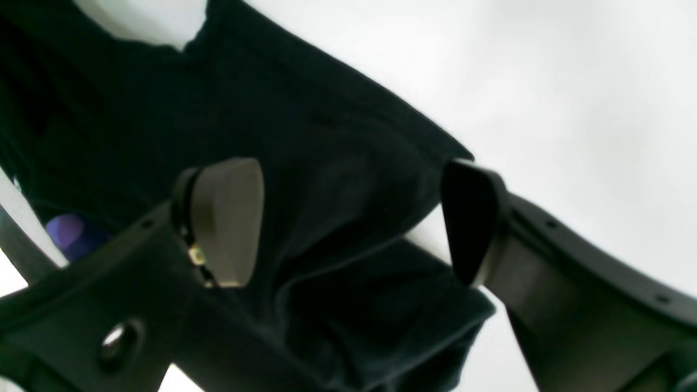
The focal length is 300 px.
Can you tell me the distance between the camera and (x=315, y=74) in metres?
0.191
